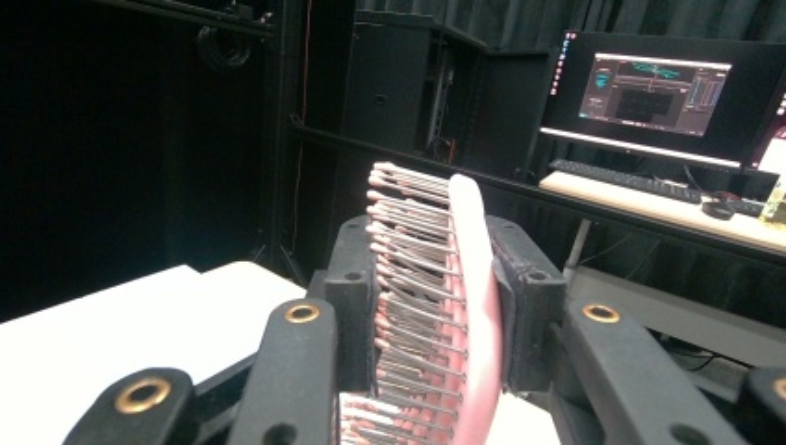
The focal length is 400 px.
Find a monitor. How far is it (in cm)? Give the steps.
Location: (677, 99)
Edge pixels: (660, 157), (668, 37)
Size in pixels = sqrt((668 - 660)**2 + (157 - 37)**2) = 120 px
Actual size ~ 35.7 cm
Depth = focal length * actual size / size in pixels = 400 * 35.7 / 120 = 119.0 cm
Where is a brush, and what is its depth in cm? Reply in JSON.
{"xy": [429, 405], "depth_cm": 9.1}
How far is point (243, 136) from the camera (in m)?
1.336
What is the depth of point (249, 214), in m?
1.448
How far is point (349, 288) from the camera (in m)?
0.075
